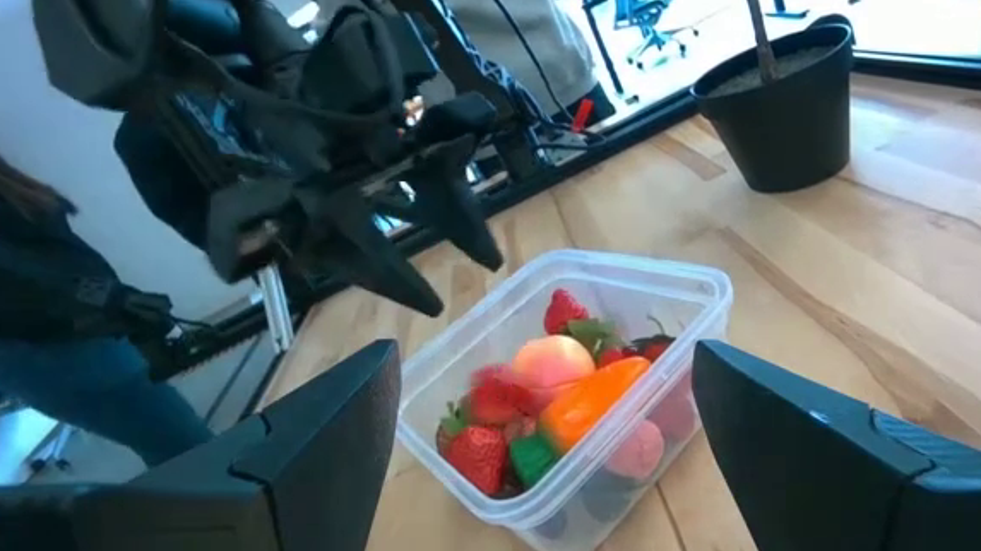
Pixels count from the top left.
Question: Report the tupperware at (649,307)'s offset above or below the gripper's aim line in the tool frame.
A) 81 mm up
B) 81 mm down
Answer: B)

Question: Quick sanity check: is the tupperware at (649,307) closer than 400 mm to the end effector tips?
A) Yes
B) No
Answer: A)

